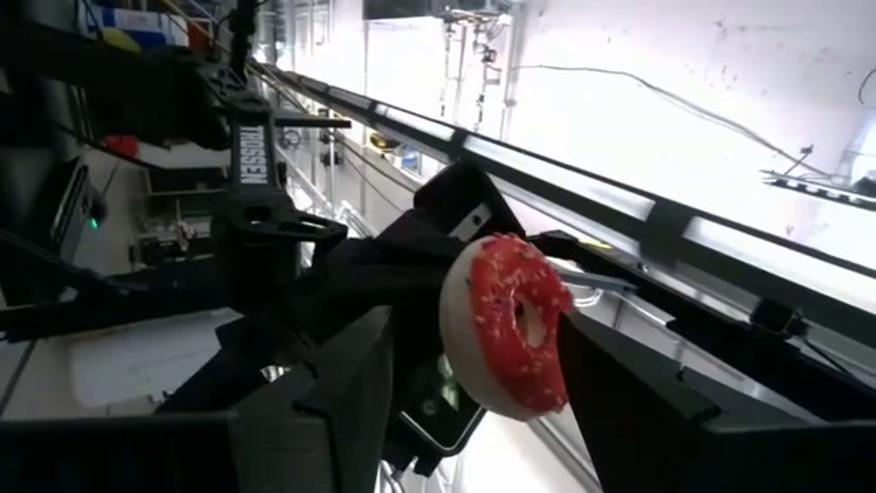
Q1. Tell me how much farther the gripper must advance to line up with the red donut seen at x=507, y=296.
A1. approx. 0.01m

